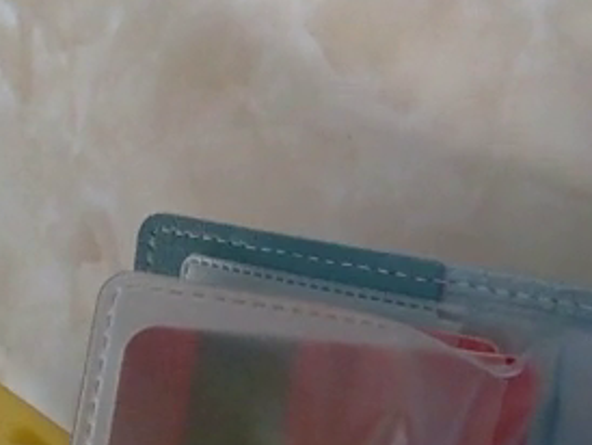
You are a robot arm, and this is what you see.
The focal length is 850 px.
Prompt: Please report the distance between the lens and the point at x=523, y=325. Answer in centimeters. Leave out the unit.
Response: 12.1

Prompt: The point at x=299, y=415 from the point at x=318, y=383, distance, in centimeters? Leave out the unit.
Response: 0.4

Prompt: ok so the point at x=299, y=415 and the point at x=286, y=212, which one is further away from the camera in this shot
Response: point at x=286, y=212

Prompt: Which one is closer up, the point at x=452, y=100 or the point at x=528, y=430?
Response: point at x=528, y=430

